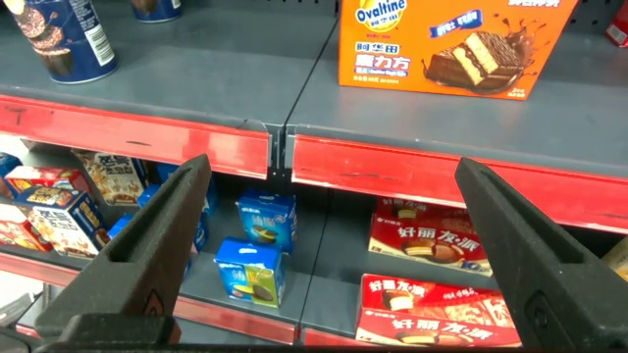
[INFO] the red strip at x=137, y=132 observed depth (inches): 11.7
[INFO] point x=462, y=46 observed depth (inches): 11.3
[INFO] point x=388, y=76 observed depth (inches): 12.4
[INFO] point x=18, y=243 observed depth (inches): 26.1
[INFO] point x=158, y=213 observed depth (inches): 3.7
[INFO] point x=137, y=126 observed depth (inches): 11.6
